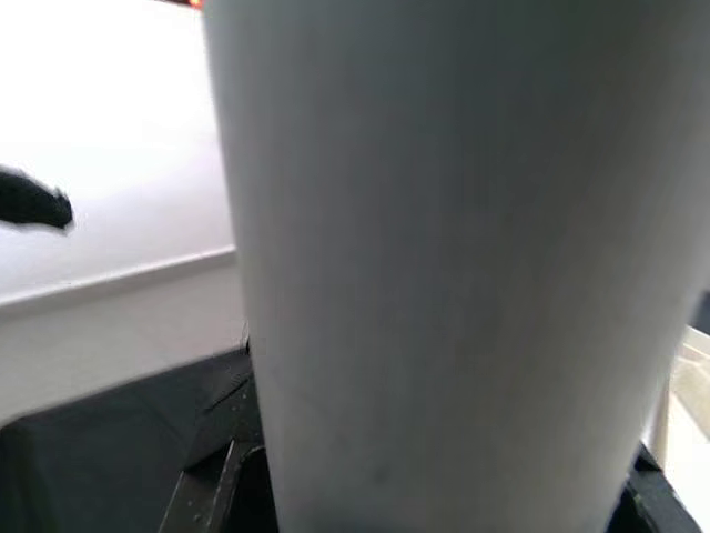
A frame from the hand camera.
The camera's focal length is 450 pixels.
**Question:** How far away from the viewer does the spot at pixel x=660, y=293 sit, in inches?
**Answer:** From the lens, the spot at pixel x=660, y=293 is about 1.9 inches away.

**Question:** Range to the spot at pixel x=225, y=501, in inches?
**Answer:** The distance between the lens and the spot at pixel x=225, y=501 is 2.3 inches.

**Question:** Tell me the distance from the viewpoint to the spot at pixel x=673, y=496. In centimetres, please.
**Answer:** Seen from the camera, the spot at pixel x=673, y=496 lies at a depth of 6.4 centimetres.

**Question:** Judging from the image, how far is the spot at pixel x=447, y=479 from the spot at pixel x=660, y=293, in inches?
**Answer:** The spot at pixel x=447, y=479 and the spot at pixel x=660, y=293 are 1.3 inches apart.

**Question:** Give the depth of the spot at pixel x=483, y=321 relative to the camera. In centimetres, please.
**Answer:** From the lens, the spot at pixel x=483, y=321 is about 4.7 centimetres away.

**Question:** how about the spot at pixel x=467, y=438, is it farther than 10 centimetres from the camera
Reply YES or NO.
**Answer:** NO

